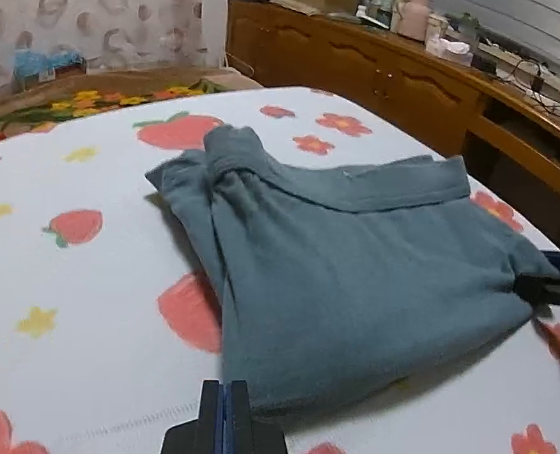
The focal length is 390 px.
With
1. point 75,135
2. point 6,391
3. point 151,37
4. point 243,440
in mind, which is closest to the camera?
point 243,440

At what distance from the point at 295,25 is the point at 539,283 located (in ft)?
5.777

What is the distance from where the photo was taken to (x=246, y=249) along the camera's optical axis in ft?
0.510

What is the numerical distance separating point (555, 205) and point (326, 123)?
1274mm

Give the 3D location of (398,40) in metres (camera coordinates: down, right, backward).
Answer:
(-0.747, 0.480, -1.392)

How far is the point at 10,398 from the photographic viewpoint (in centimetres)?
11.5

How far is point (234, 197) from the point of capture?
17.0 cm

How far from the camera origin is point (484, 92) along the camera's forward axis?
3.666ft

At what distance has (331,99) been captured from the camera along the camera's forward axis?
1.427 feet

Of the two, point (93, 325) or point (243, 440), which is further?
point (93, 325)

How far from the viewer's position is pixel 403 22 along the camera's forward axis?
1.490 m

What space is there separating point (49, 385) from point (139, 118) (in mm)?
247

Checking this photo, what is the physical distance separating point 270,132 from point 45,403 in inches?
10.52

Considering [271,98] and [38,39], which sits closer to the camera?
[271,98]

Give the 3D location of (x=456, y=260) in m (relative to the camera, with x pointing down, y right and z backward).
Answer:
(0.015, 0.096, -0.201)

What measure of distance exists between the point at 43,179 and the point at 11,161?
47mm

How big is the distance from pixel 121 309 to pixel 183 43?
2043 millimetres

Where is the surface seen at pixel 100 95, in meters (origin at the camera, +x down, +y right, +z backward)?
(-0.422, -0.523, -1.069)

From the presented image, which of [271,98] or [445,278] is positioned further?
[271,98]

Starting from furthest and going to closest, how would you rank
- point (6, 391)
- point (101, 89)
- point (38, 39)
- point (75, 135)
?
point (38, 39), point (101, 89), point (75, 135), point (6, 391)

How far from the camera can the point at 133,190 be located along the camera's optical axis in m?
0.232

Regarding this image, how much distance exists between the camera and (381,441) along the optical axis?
133 mm

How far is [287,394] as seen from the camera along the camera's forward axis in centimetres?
11.9
